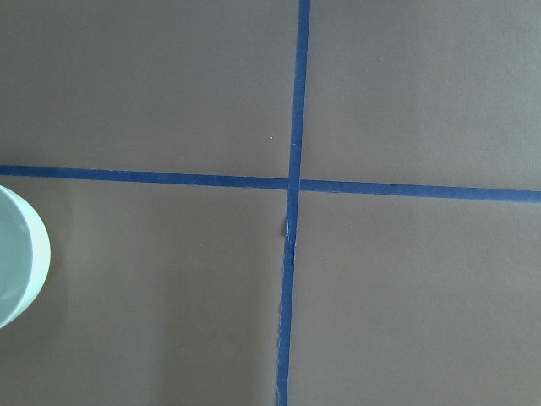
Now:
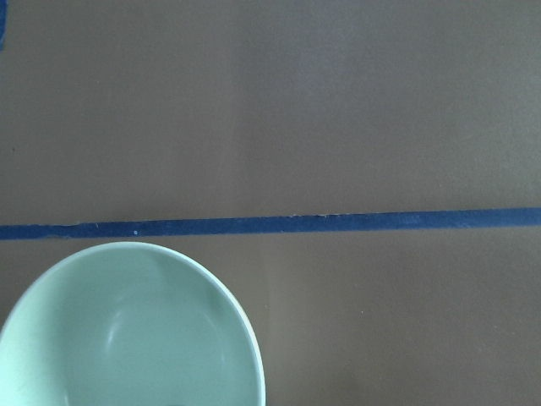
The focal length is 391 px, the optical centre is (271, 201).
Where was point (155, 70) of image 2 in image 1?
[13, 63]
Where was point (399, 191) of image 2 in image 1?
[158, 159]
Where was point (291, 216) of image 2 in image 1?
[91, 169]
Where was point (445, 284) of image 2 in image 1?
[177, 218]
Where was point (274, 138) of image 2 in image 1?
[86, 117]
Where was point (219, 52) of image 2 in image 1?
[56, 55]
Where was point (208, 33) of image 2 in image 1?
[51, 40]
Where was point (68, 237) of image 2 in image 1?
out of view
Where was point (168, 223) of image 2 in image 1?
[14, 168]
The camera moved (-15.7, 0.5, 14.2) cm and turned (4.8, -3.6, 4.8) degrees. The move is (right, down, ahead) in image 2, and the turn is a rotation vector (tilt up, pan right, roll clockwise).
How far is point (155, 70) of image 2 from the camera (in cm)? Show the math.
Match in image 1: (13, 63)
Lens distortion: small
With the camera's turn undone = (13, 63) rotated by (-4.8, 3.6, -4.8) degrees = (44, 123)
Parallax in x = 44 - 155 = -111 px
Pixels from centre = 44 - 271 = -227 px
Depth = (focal length * move right - pixels from centre * move ahead) / parallax = (391 * (-15.7) - (-227) * 14.2) / (-111) = (-6138.7 - (-3223.4)) / (-111) = -2915.3 / (-111) = 26.3 cm
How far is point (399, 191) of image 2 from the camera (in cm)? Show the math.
Match in image 1: (158, 159)
Lens distortion: small
With the camera's turn undone = (158, 159) rotated by (-4.8, 3.6, -4.8) degrees = (183, 201)
Parallax in x = 183 - 399 = -216 px
Pixels from centre = 183 - 271 = -88 px
Depth = (focal length * move right - pixels from centre * move ahead) / parallax = (391 * (-15.7) - (-88) * 14.2) / (-216) = (-6138.7 - (-1249.6)) / (-216) = -4889.1 / (-216) = 22.6 cm
